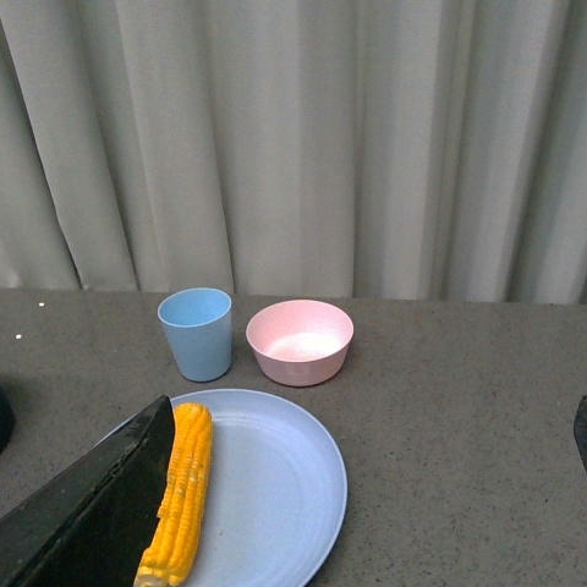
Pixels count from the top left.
Prompt: Quick sanity check: is the plate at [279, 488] closer than 30 in to the end effector tips?
Response: Yes

Prompt: Quick sanity check: is the corn closer than 6 in to the end effector tips?
Response: No

